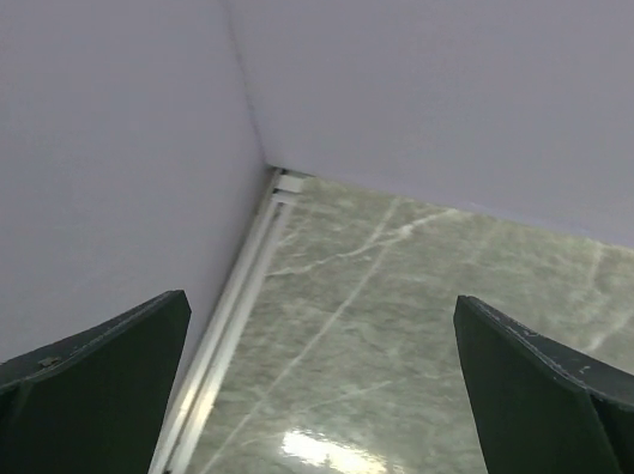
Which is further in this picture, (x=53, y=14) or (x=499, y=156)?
(x=499, y=156)

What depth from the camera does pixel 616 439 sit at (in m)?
0.060

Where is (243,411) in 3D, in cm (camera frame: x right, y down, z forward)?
(-7.0, 16.7, 44.7)

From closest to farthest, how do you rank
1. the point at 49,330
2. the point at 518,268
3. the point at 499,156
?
the point at 49,330, the point at 499,156, the point at 518,268

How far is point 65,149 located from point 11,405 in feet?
0.825

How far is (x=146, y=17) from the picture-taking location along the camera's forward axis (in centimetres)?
33.0

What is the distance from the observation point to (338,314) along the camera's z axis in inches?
19.09

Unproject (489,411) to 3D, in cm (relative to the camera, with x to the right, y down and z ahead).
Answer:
(4.3, 4.3, 11.3)

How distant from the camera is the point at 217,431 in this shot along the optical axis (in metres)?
0.440

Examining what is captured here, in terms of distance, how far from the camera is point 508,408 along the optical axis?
10.0 centimetres

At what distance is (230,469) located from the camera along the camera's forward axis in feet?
1.386

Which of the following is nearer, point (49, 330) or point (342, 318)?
point (49, 330)

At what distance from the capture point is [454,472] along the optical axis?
403 millimetres

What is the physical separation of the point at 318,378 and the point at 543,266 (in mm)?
266

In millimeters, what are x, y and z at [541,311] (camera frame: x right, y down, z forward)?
(229, 76, 466)

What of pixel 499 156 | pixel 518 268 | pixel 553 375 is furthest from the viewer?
pixel 518 268

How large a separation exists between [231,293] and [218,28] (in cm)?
26.8

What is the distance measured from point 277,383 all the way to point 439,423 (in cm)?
15.8

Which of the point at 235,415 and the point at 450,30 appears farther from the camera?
the point at 235,415

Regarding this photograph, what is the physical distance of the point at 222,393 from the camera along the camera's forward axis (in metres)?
0.457

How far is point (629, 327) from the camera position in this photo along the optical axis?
44.9 cm

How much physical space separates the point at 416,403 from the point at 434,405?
17mm

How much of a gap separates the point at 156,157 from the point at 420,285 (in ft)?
0.938
